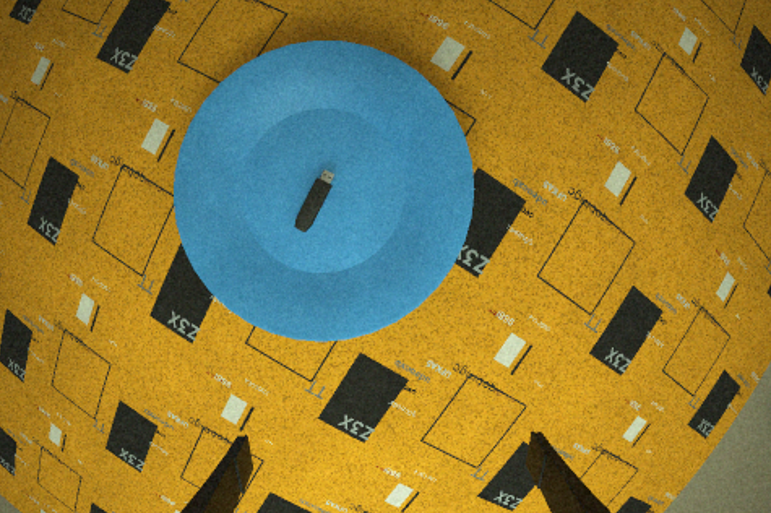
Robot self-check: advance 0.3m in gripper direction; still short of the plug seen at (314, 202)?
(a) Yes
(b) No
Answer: b
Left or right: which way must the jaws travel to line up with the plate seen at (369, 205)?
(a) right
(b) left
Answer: b
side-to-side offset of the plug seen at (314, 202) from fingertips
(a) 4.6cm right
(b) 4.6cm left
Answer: b
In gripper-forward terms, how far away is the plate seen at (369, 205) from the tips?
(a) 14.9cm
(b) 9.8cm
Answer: a
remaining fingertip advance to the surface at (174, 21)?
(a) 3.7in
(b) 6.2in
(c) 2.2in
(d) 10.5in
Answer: b
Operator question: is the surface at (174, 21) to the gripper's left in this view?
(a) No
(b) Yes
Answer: b
